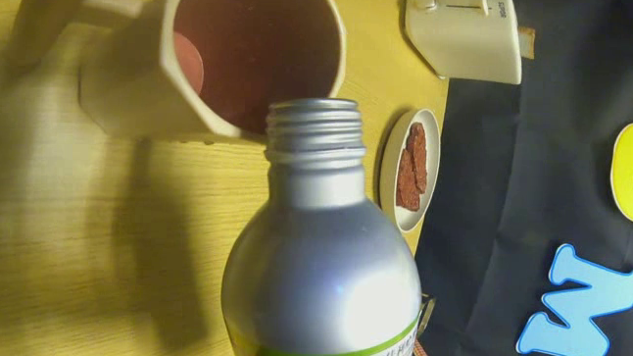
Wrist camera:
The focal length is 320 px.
Find the cup and give the pixel.
(216, 49)
